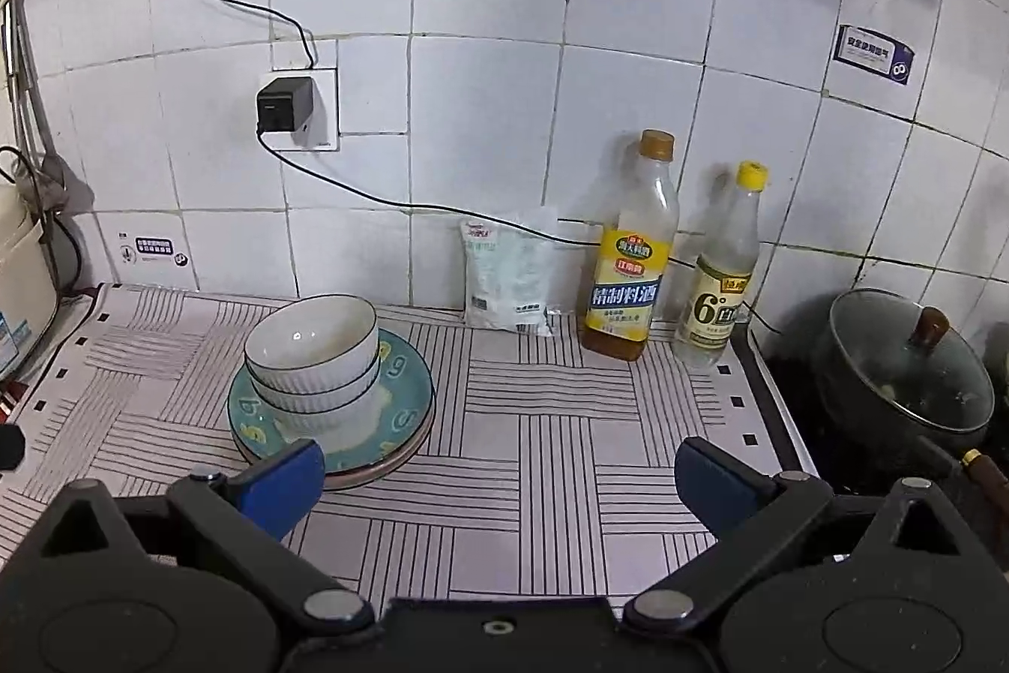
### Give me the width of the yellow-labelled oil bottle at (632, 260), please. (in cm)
about 7.0 cm

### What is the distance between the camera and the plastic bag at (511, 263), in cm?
about 60.4 cm

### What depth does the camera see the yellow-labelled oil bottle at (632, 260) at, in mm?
about 562 mm

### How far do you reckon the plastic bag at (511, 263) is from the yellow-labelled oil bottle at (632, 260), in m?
about 0.130 m

